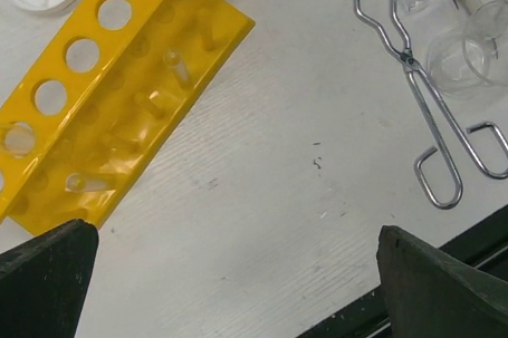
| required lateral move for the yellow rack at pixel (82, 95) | left |
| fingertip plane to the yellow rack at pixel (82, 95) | 13.8 centimetres |
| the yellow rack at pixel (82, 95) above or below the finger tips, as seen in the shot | above |
